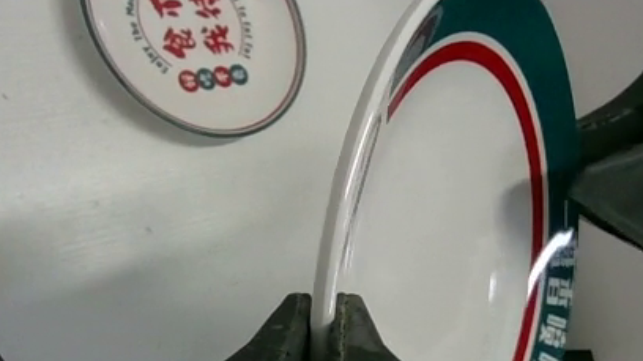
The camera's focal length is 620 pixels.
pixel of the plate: <465, 200>
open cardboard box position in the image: not visible
